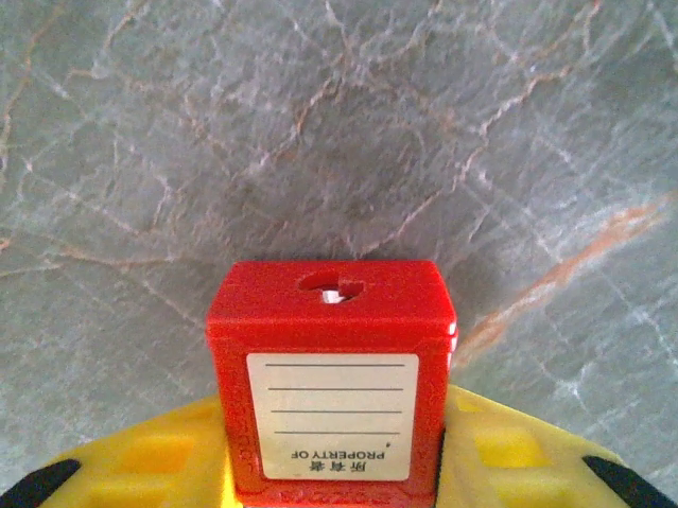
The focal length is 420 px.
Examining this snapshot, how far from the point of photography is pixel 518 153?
72 millimetres

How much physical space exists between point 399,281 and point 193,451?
44 millimetres

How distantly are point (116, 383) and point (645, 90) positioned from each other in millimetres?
121

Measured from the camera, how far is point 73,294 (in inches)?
3.47

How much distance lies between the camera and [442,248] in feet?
0.263

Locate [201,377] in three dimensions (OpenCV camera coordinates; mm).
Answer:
(-32, 29, 96)

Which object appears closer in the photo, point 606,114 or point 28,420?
point 606,114

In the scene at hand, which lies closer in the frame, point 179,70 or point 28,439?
point 179,70

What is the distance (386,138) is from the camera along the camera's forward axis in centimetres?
7.2

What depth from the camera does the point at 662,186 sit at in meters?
0.074

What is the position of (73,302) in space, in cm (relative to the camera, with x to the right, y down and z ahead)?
(-5.8, 1.1, 8.9)

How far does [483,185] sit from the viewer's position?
7.5 centimetres

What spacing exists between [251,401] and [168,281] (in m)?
0.033

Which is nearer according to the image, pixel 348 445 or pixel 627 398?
pixel 348 445

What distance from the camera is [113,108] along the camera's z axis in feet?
0.237

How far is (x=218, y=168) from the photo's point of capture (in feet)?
0.248

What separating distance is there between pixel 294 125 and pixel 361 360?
4.1 centimetres
